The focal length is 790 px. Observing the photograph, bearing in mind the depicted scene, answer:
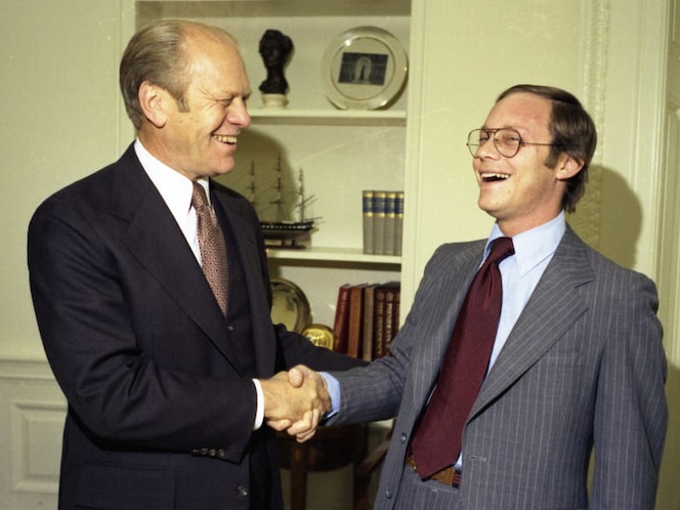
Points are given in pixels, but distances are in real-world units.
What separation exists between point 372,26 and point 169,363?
1.88m

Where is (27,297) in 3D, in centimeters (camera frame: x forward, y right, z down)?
(305, -121, 16)

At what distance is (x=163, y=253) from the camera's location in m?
1.73

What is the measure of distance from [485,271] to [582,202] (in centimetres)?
103

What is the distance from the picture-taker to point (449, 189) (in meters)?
2.77

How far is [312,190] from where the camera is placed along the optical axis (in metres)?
3.29

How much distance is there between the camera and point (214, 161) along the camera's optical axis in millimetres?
1916

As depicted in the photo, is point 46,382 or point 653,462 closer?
point 653,462

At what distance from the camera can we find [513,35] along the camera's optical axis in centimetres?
268

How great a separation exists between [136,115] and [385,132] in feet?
4.85

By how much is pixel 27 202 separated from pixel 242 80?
4.72 feet

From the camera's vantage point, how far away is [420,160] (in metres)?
2.79

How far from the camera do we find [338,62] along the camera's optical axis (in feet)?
10.3

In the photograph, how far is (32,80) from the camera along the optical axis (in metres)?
2.99

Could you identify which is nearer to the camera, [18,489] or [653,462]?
[653,462]

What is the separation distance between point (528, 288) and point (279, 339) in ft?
2.78

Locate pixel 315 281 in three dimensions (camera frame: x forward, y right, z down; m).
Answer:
(3.31, -0.10, 0.11)

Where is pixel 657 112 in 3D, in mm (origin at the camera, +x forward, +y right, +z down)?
(2509, 1013, -455)

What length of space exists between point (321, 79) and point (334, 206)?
0.52 meters

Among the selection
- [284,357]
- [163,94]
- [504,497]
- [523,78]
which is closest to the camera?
[504,497]

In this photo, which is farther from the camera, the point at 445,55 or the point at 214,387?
the point at 445,55

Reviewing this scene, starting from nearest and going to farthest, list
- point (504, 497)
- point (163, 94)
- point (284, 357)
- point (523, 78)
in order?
point (504, 497)
point (163, 94)
point (284, 357)
point (523, 78)

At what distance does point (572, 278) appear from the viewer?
1.58m
